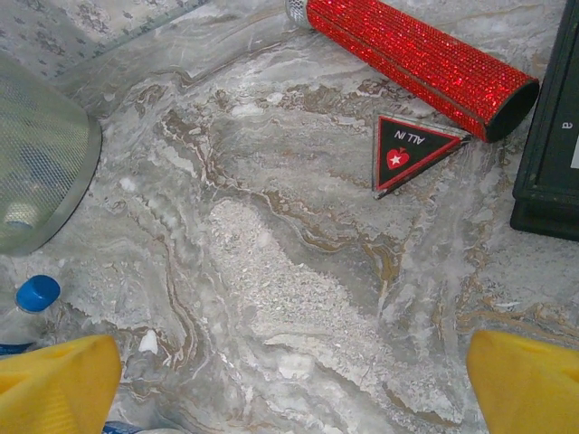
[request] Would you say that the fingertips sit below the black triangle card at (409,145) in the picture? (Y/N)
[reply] Y.
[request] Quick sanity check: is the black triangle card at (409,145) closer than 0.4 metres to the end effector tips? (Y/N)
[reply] Y.
